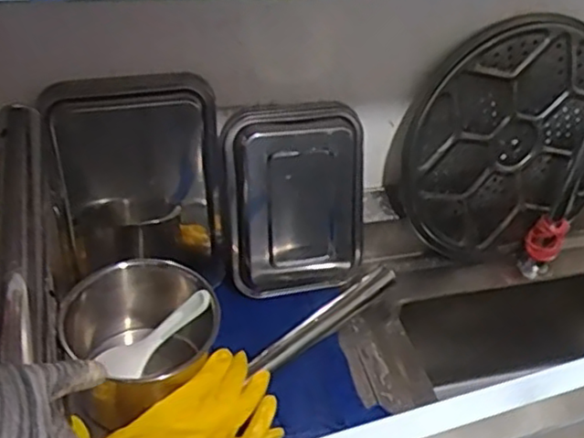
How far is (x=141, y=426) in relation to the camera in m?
0.703

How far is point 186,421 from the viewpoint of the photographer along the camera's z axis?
28.19 inches

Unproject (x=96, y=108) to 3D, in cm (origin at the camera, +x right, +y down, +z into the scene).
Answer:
(-24.7, -14.0, 81.3)

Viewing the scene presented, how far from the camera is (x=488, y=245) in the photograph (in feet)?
3.417

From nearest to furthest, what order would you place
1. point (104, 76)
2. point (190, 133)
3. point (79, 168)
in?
point (104, 76) < point (190, 133) < point (79, 168)

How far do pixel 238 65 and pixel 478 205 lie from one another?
0.438m

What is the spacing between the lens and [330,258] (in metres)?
0.975

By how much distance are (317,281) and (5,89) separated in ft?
1.644

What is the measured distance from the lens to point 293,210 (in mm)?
922

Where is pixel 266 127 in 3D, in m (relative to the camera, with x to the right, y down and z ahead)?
(-0.034, -0.123, 0.865)

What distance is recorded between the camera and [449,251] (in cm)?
103.8

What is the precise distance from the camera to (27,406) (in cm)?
36.0

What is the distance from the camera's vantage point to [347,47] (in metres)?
0.820

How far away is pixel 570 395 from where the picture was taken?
460 millimetres

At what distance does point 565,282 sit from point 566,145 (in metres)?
0.226

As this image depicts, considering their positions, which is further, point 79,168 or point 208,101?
point 79,168

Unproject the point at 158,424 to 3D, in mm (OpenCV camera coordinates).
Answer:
(-144, 221, 706)

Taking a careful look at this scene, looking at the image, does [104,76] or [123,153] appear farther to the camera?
[123,153]

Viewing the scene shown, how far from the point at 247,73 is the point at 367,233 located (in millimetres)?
322

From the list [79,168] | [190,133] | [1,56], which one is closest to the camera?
[1,56]

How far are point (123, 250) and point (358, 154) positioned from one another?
0.363 metres

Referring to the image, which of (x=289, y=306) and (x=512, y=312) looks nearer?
(x=289, y=306)

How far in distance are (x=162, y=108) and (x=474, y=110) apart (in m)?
0.436
